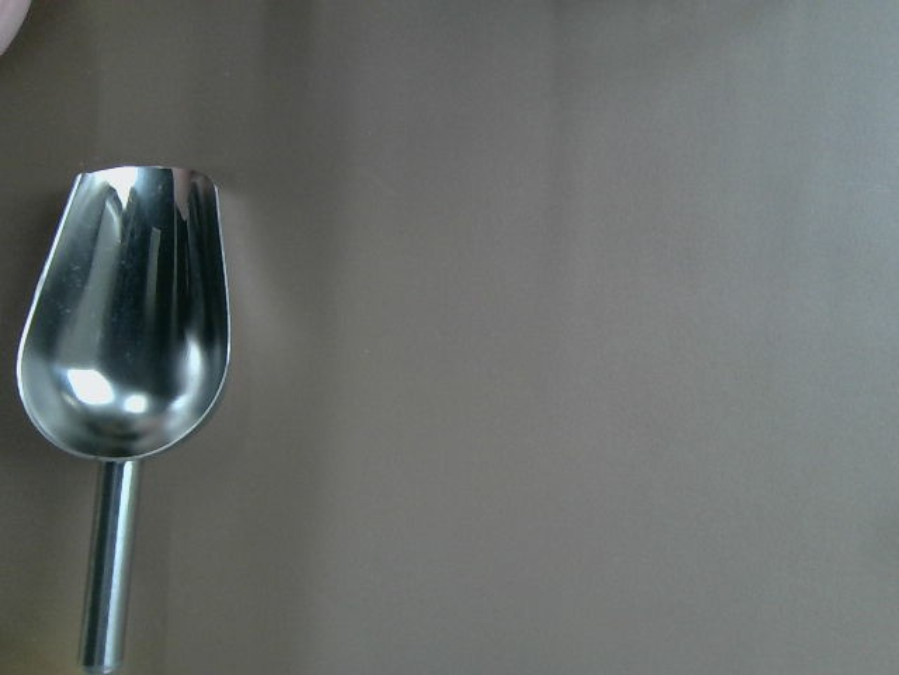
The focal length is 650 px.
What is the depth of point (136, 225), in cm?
32.6
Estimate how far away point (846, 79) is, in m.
0.348
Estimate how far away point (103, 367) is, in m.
0.316
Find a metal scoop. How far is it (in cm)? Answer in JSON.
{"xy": [127, 338], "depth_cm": 32.2}
